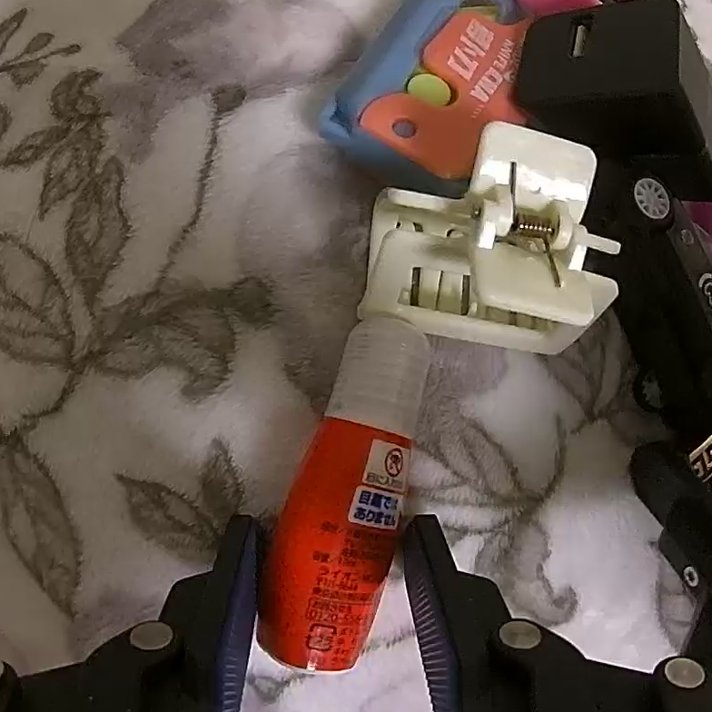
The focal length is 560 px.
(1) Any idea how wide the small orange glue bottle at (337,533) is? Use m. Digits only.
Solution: 0.022
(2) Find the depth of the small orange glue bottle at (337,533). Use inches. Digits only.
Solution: 4.1
